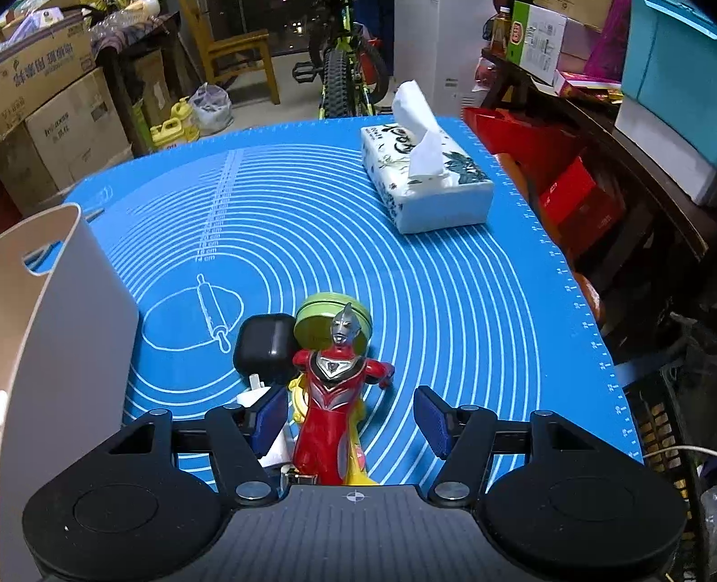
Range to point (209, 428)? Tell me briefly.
Around 7.7cm.
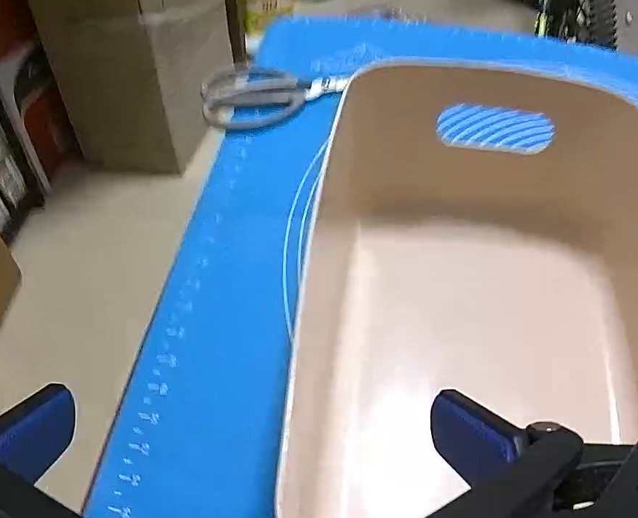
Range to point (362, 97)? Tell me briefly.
Around 31.9cm.
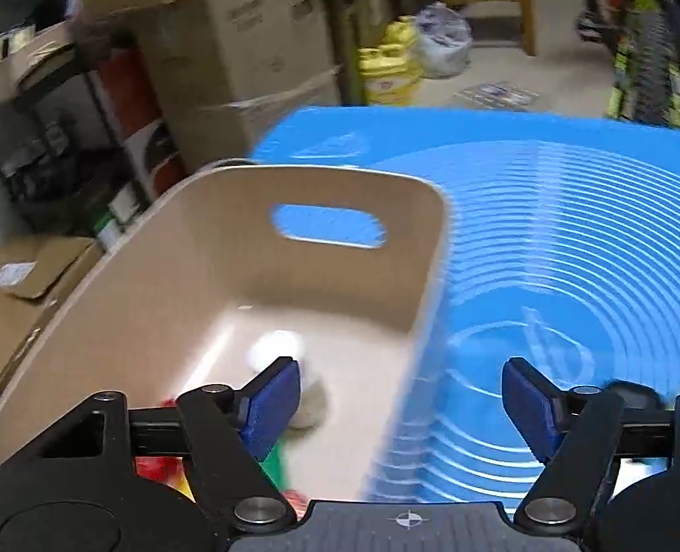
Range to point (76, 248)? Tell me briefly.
Around 95.5cm.
